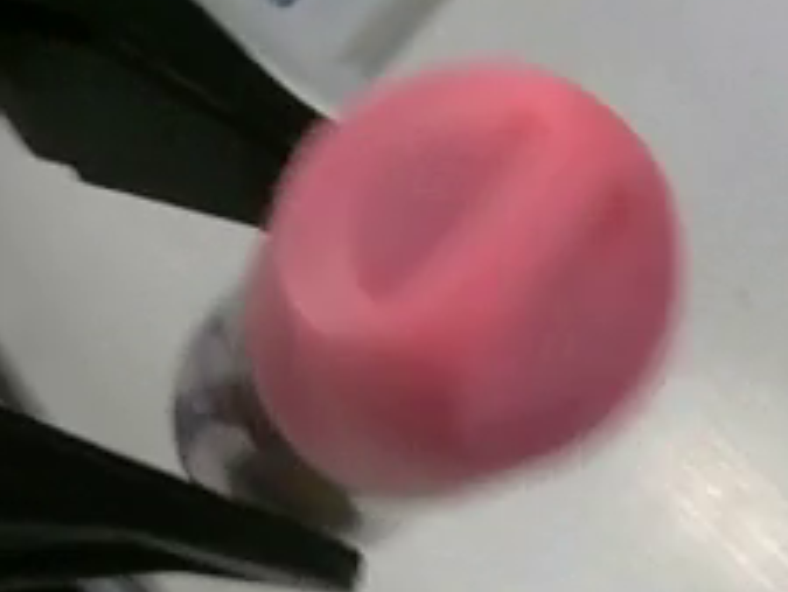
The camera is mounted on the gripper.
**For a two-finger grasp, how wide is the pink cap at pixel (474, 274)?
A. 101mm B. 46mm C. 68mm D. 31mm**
B.

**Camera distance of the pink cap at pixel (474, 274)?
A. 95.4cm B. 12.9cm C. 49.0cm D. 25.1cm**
B.

